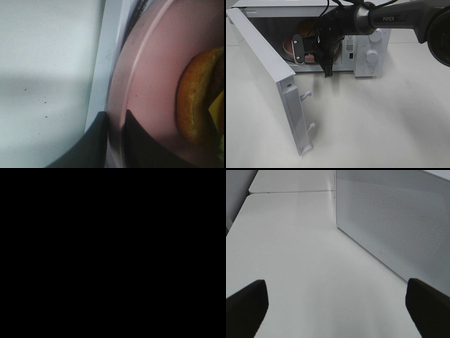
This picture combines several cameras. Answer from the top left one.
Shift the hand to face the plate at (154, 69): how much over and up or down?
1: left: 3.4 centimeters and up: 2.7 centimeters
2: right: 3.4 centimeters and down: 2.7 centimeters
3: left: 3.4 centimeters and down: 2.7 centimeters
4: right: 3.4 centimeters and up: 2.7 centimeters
4

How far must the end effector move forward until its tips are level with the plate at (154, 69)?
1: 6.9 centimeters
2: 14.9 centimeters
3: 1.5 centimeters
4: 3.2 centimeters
4

